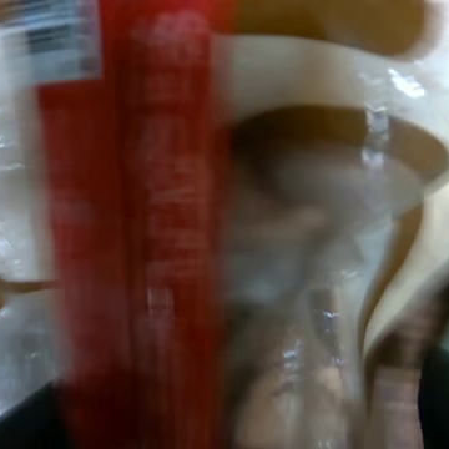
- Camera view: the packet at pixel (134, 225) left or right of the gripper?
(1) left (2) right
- 1
